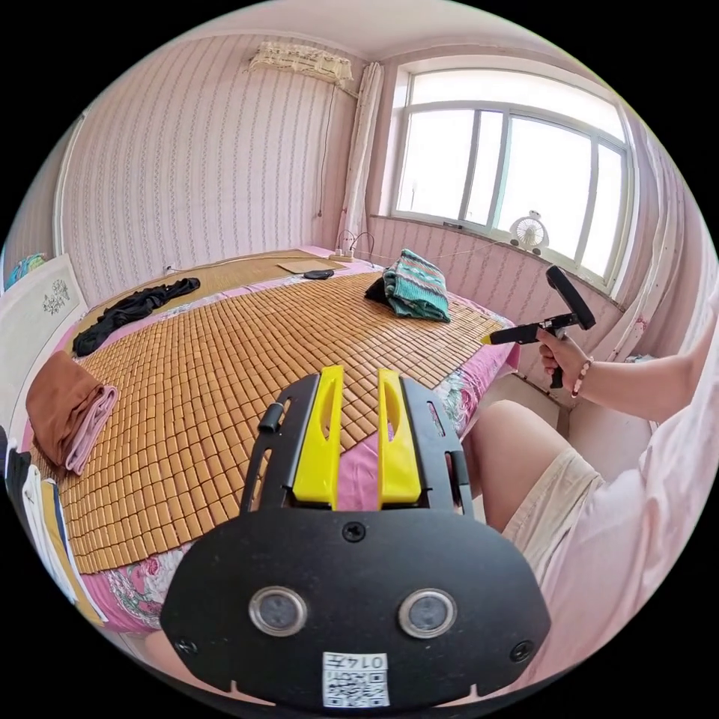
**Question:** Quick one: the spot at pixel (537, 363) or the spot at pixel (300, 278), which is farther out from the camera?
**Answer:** spot at pixel (537, 363)

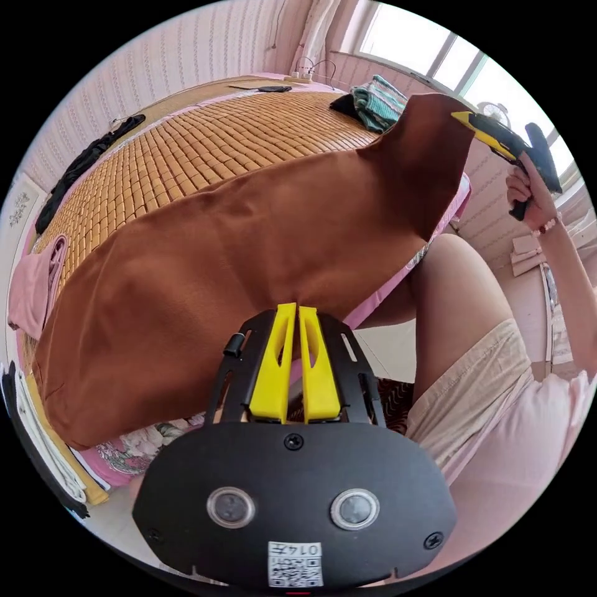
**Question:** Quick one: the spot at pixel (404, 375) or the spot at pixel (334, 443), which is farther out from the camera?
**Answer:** spot at pixel (404, 375)

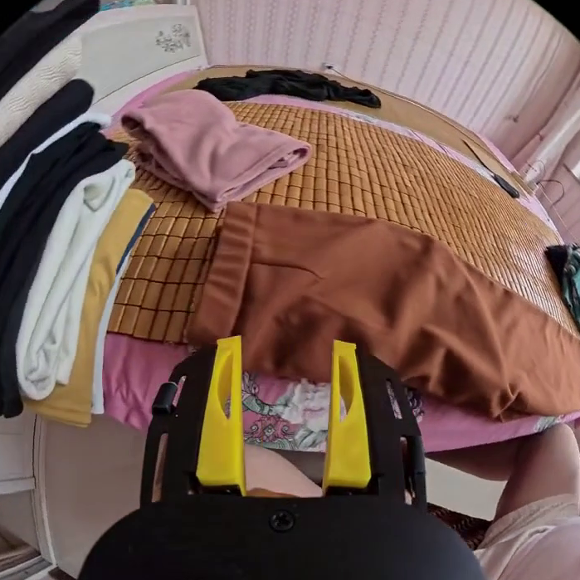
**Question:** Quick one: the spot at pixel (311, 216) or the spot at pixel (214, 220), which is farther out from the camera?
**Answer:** spot at pixel (214, 220)

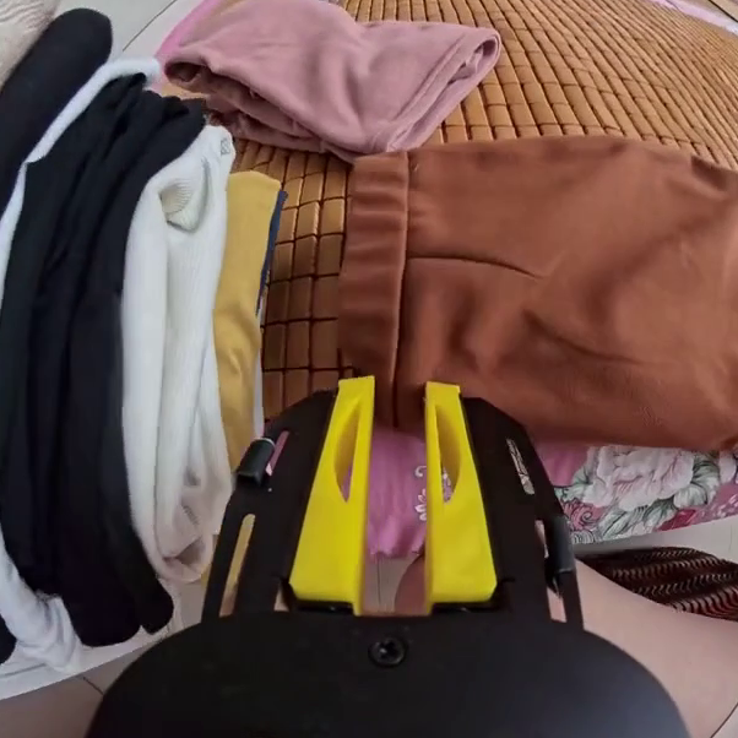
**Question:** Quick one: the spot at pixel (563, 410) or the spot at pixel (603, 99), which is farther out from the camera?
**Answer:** spot at pixel (603, 99)

